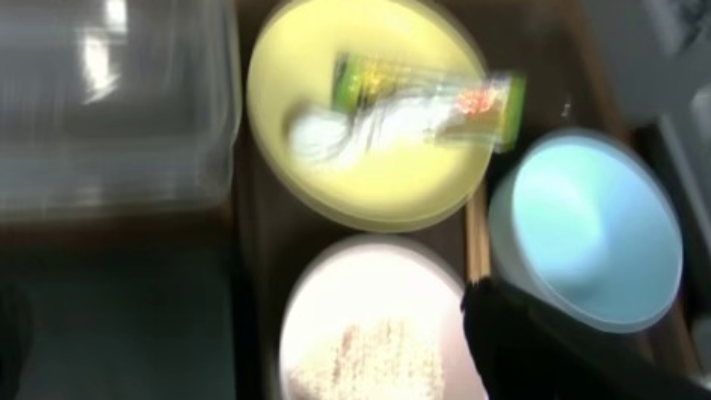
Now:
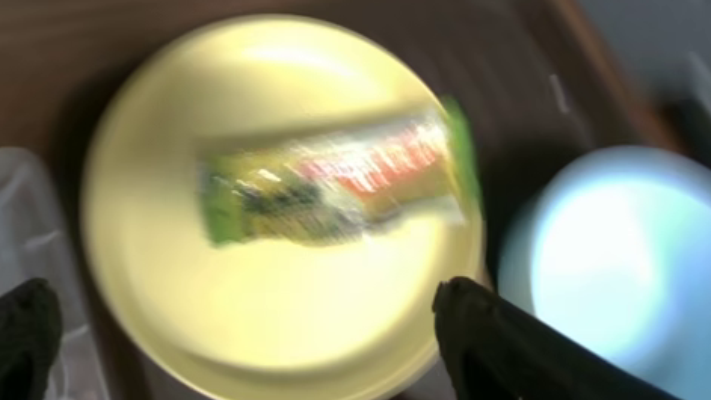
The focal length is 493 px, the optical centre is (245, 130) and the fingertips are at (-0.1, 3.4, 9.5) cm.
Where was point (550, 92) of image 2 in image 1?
[560, 101]
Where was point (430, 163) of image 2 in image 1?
[486, 111]
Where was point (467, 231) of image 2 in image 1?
[486, 157]
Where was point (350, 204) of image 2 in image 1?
[428, 117]
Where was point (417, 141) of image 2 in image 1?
[485, 93]
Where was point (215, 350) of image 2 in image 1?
[307, 174]
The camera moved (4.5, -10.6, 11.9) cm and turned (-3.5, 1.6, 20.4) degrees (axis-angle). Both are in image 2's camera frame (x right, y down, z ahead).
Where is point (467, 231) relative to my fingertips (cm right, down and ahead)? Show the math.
Match in image 1: (486, 157)
Lens distortion: small
Corrected for the turn = (486, 157) rotated by (3.5, -1.6, -20.4) degrees = (459, 45)
Shift in y = 45 − 231 = -186 px
Pixels from centre = 45 − 130 = -85 px
Depth = (focal length × move down − pixels from centre × move ahead) ÷ shift = (493 × (-10.6) − (-85) × 11.9) ÷ (-186) = (-5225.8 − (-1011.5)) ÷ (-186) = -4214.3 ÷ (-186) = 22.7 cm
Right of the camera = (x − centre x) × depth ÷ focal length = (467 − 245) × 22.7 ÷ 493 = 10.2 cm
Down from the camera = (y − centre y) × depth ÷ focal length = (231 − 130) × 22.7 ÷ 493 = 4.7 cm
From the fingertips = (right, down, depth) − fingertips = (10.2, 4.7, 22.7) − (-0.1, 3.4, 9.5) = (10.3, 1.3, 13.2) cm
If I closed now, would that point be between the fingertips? no
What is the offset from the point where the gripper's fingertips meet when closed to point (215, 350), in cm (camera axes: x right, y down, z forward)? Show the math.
Match in image 1: (307, 174)
Lens distortion: small
Corrected for the turn = (307, 174) rotated by (3.5, -1.6, -20.4) degrees = (299, 123)
Shift in y = 123 − 350 = -227 px
Pixels from centre = 123 − 130 = -7 px
Depth = (focal length × move down − pixels from centre × move ahead) ÷ shift = (493 × (-10.6) − (-7) × 11.9) ÷ (-227) = (-5225.8 − (-83.3)) ÷ (-227) = -5142.5 ÷ (-227) = 22.7 cm
Right of the camera = (x − centre x) × depth ÷ focal length = (215 − 245) × 22.7 ÷ 493 = -1.4 cm
Down from the camera = (y − centre y) × depth ÷ focal length = (350 − 130) × 22.7 ÷ 493 = 10.1 cm
From the fingertips = (right, down, depth) − fingertips = (-1.4, 10.1, 22.7) − (-0.1, 3.4, 9.5) = (-1.3, 6.7, 13.2) cm
If I closed now, would that point be between the fingertips? no
